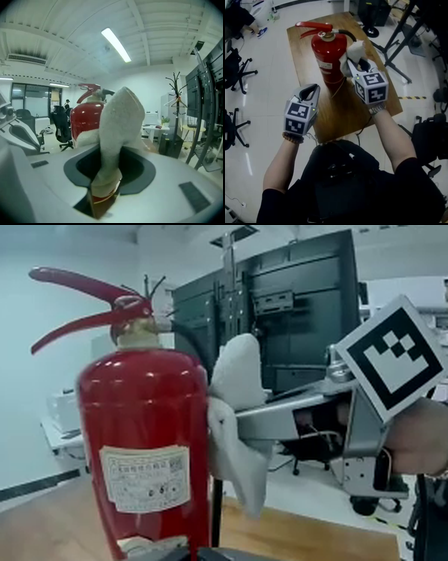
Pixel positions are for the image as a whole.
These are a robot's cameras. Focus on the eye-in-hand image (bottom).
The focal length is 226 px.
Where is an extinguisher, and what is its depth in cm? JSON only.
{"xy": [145, 457], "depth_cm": 17.2}
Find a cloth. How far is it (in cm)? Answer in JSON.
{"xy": [239, 376], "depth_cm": 21.9}
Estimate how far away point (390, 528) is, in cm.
124.4
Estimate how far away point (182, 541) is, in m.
0.205
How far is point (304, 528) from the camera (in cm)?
48.8
